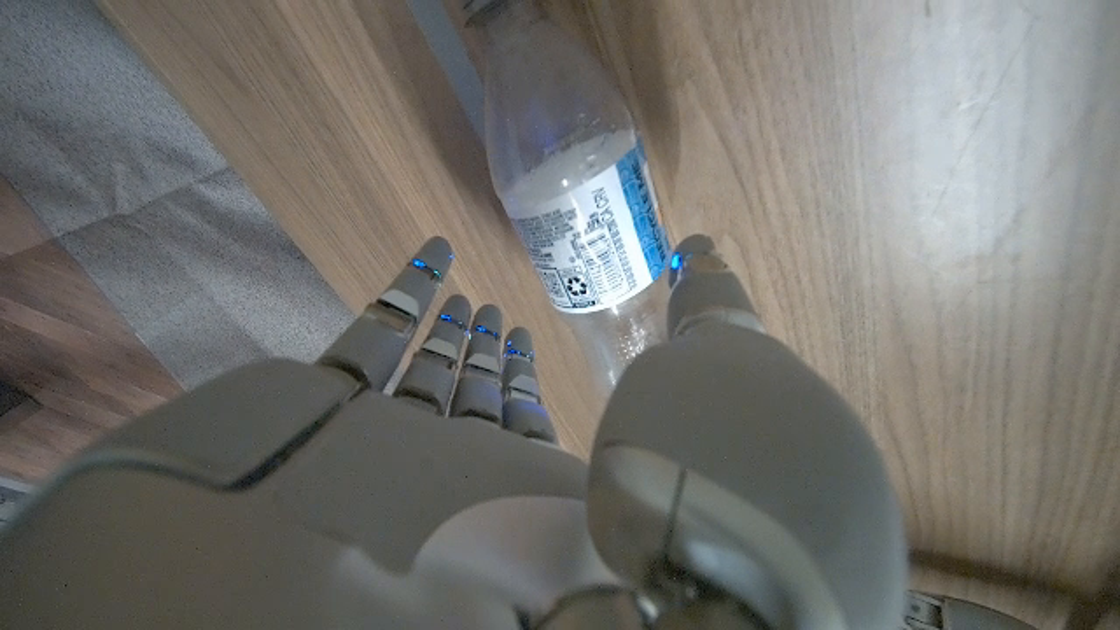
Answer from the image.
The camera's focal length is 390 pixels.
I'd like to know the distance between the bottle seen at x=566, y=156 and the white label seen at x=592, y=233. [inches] 1.1 inches
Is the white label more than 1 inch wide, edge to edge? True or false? true
